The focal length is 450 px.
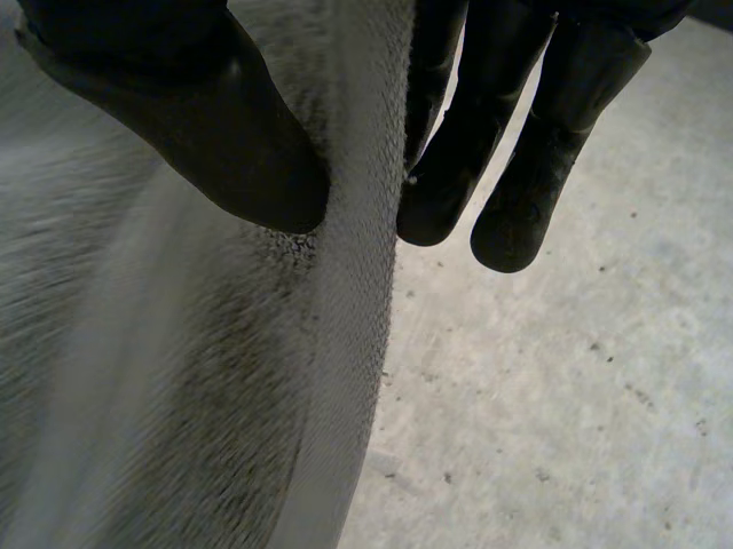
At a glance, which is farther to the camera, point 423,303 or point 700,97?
point 700,97

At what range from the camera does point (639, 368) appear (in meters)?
0.56

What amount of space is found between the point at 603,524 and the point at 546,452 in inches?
3.32

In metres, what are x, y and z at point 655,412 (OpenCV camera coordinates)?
(0.349, 0.169, 0.532)

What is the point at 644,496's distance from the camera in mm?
481

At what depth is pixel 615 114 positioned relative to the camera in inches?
32.82

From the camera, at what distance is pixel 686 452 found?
50.9 cm

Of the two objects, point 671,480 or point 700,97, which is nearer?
point 671,480

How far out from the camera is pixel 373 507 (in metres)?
0.46

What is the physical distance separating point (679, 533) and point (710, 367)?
0.21 meters

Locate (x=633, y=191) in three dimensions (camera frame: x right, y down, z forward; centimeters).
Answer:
(44.2, -12.9, 73.0)

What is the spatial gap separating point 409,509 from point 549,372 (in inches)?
9.29

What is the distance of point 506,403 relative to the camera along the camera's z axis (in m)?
0.53

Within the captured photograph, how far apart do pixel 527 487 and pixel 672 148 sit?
667mm

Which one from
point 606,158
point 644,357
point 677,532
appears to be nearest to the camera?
point 677,532

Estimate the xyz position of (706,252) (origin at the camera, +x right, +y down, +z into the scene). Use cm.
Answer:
(51.7, -2.8, 67.2)

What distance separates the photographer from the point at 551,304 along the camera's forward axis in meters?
0.61

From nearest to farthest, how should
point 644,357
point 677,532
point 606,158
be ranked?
point 677,532 → point 644,357 → point 606,158

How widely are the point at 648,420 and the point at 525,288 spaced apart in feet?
0.69

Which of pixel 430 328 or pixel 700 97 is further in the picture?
pixel 700 97

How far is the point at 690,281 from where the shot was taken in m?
0.64

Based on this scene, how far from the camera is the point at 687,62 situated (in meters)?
0.94

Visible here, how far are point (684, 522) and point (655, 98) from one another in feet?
2.48
